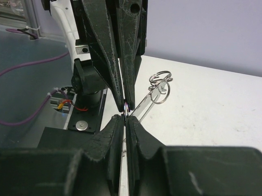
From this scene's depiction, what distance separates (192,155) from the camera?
34mm

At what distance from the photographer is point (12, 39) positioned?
619 mm

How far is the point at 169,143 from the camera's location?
47.7 cm

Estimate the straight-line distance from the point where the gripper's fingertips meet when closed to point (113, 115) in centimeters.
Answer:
35.5

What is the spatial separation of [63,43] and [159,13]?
1.188ft

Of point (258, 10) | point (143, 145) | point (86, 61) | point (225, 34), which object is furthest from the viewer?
point (225, 34)

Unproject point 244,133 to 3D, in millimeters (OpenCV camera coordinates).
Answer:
(348, 109, 546)

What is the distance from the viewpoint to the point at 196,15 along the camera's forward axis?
580 millimetres

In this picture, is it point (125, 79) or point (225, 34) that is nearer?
point (125, 79)

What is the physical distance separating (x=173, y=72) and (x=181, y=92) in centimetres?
9.5

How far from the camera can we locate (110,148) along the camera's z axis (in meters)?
0.082

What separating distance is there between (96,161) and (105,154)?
2.7 centimetres

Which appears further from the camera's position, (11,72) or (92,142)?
(11,72)

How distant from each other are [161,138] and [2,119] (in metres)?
0.407

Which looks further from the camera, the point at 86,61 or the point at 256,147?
the point at 256,147

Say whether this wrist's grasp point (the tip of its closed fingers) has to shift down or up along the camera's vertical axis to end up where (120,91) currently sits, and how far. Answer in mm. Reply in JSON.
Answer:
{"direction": "up", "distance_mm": 23}

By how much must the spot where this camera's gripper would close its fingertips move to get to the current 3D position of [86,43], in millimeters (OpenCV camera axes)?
(-43, -77, 41)

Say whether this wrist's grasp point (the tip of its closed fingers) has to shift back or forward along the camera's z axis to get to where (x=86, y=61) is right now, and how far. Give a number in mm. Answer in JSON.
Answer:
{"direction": "forward", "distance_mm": 249}

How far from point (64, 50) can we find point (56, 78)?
14.6 cm

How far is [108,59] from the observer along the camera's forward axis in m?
0.141

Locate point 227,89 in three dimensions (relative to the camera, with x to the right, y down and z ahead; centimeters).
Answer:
(36.0, -3.1, 66.2)

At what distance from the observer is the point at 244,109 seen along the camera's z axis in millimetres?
612

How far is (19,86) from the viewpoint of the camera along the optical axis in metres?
0.501

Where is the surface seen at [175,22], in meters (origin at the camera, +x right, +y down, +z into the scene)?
(0.152, -0.258, 0.602)

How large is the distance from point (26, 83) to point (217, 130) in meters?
0.583

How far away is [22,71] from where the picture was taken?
535 millimetres

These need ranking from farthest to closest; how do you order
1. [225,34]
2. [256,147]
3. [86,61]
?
[225,34] → [256,147] → [86,61]
